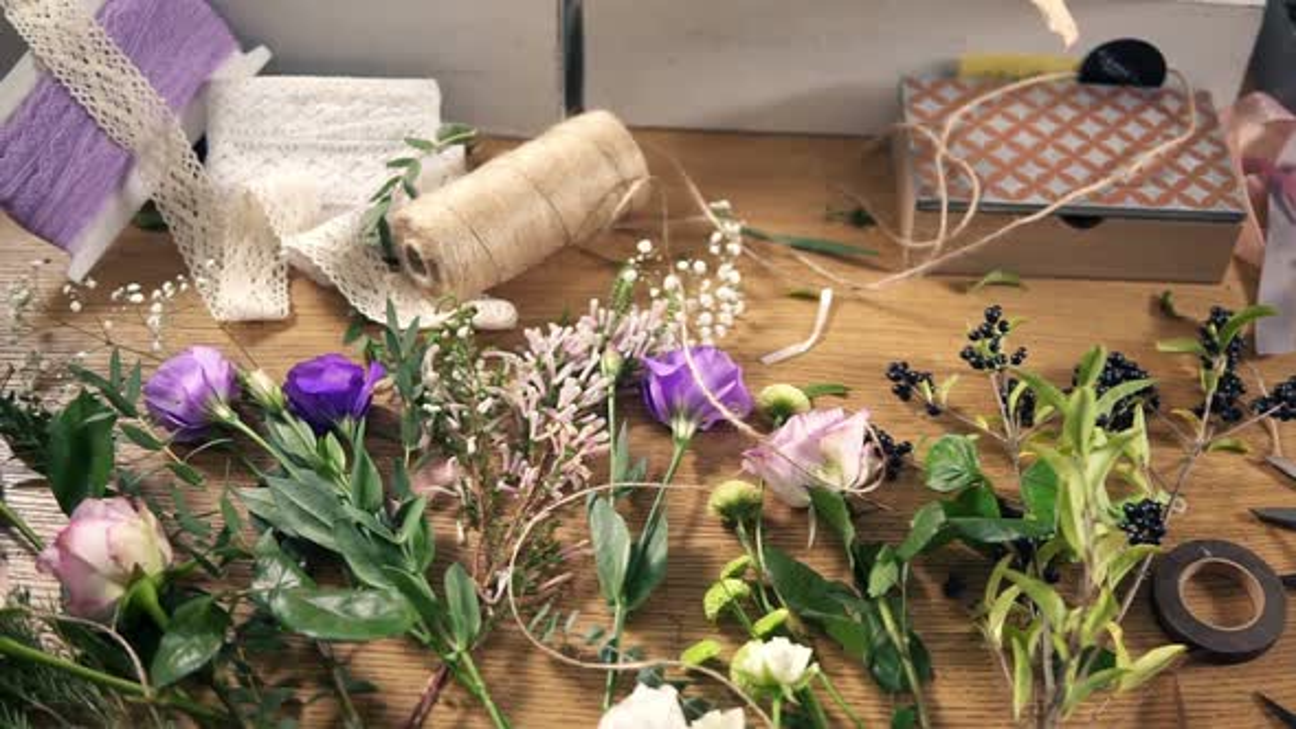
Question: Please estimate the real-world length of the jute twine, taking its longest visible dimension. Use centimetres. Round it.
Answer: about 14 cm

Question: Looking at the picture, what's the actual width of the green leaf near (341, 613) (centimetres)? Round it.
Answer: about 2 cm

Question: The length of the green leaf near (341, 613) is what (centimetres)? Round it.
Answer: about 6 cm

Question: I'm about to grab the jute twine. How wide is it (centimetres)? Round it.
Answer: about 6 cm

Question: Could you tell me how far apart the eucalyptus sprig near (409, 181) and the jute twine near (521, 207) really are (centimetres)? Round it.
Answer: about 6 cm

Question: What would the gift box near (1066, 161) measure tip to tip (centimetres)? Round it.
Answer: about 19 cm

Question: What depth does the camera see the jute twine at (centimetres)? Round it.
Answer: about 111 cm

Question: How far does the camera sit from the green leaf near (341, 613) (centimetres)? Round it.
Answer: about 92 cm

